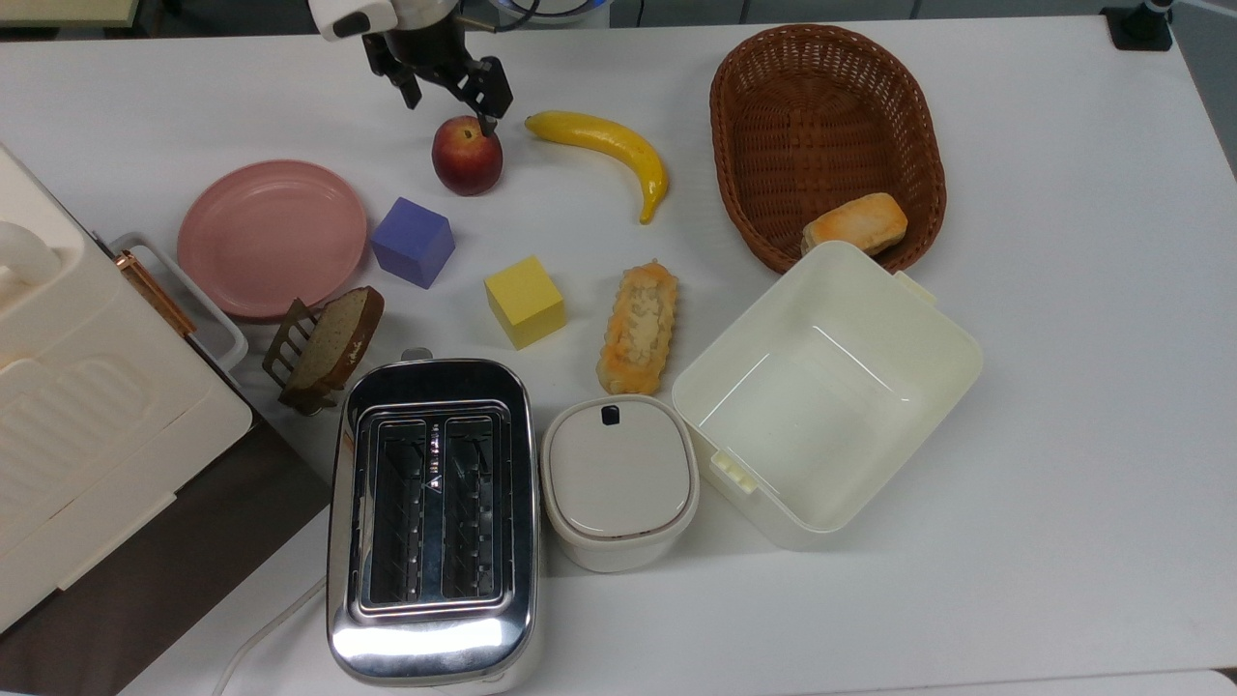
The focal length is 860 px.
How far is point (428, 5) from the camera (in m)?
0.738
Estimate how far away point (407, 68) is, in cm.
84.8
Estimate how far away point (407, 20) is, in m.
0.746
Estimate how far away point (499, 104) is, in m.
0.854
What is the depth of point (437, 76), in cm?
83.9
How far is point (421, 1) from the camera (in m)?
0.732
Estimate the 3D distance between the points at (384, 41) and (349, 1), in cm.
12.6
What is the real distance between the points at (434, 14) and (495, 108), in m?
0.125
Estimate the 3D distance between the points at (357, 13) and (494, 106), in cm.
16.4
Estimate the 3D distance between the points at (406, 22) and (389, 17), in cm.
1.4
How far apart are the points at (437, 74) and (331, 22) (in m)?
0.124
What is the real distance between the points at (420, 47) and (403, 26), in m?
0.023
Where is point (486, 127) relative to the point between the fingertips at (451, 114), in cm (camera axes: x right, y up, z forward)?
4.1, -2.0, -2.4
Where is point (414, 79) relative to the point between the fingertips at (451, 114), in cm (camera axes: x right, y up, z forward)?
-3.8, 3.4, -1.2
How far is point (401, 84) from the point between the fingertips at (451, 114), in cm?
5.9
